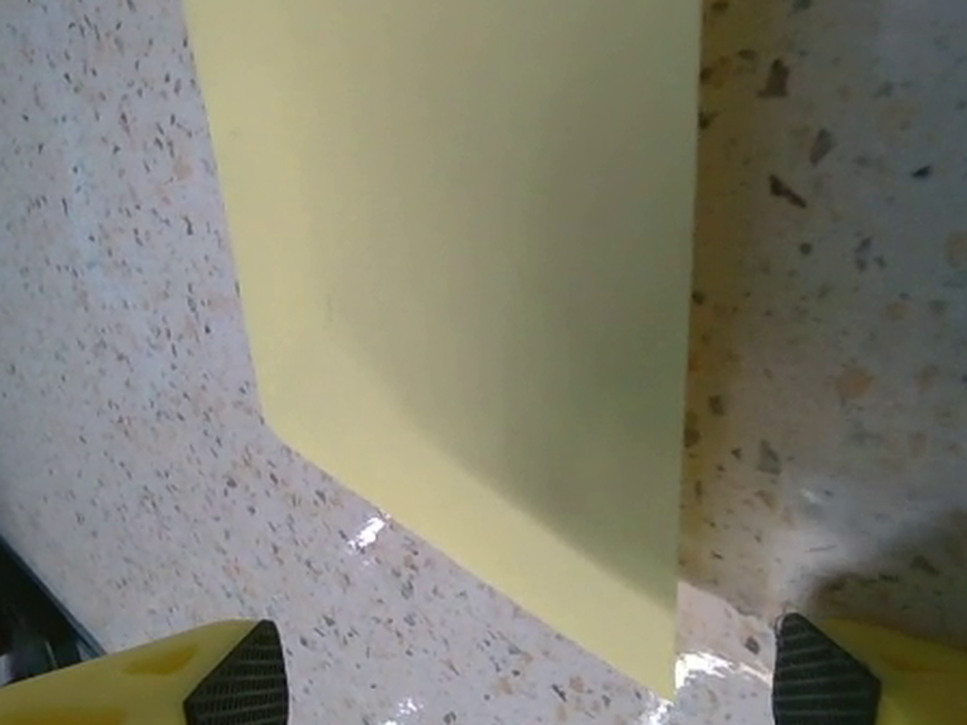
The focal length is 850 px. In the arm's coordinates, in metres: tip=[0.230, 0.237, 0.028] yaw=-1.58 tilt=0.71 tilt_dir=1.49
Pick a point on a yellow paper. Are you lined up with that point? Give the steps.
Yellow paper: pixel (441, 16)
Going straight down, the gripper lands at: (641, 567)
Gap right in the image ≈ -0.031 m
Gap up in the image ≈ 0.066 m
Image right, in the arm's axes = (cos(yaw), sin(yaw)) = (cos(-1.58), sin(-1.58)) = (-0.009, -1.000)
Image up, in the arm's axes = (-sin(yaw), cos(yaw)) = (1.000, -0.009)
Move = gap right × image right + gap up × image up = -0.031 × (-0.009, -1.000) + 0.066 × (1.000, -0.009) = (0.066, 0.030) m
Goal = tip + move = (0.230, 0.237) + (0.066, 0.030) = (0.296, 0.267) m
Length of the move = √(0.066² + 0.030²) = 0.072 m
Lined up (within 0.02 m)? 0.072 ≥ 0.02, so no
